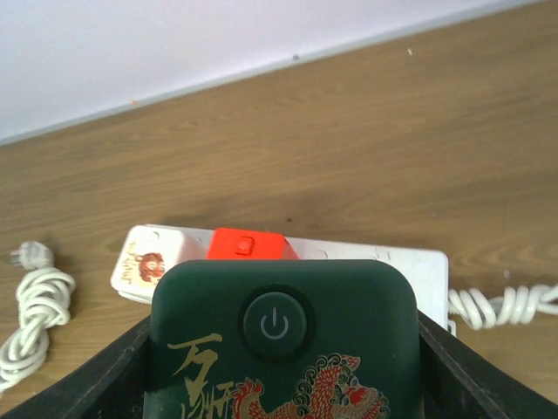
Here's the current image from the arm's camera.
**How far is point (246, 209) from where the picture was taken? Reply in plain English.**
The range from the camera to point (246, 209) is 373 millimetres.

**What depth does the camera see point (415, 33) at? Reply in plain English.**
From where the picture was taken, point (415, 33) is about 418 millimetres away.

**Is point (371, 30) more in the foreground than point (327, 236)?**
Nope.

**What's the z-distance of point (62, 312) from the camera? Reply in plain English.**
Point (62, 312) appears at a camera distance of 352 millimetres.

